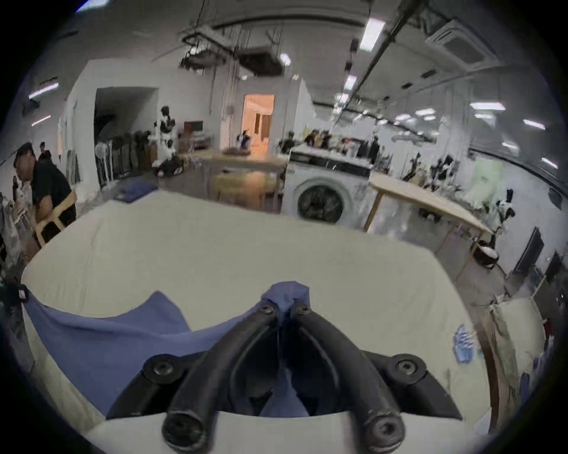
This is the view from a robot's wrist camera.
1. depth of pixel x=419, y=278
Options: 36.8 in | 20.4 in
20.4 in
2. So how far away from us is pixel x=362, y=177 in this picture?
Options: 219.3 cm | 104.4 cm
104.4 cm
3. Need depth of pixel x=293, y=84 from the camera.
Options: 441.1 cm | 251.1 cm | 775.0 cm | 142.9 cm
441.1 cm
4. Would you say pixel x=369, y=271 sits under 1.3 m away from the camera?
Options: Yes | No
Yes
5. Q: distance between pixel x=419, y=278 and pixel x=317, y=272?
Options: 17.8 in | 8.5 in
17.8 in
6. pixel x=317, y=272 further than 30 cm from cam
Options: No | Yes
Yes
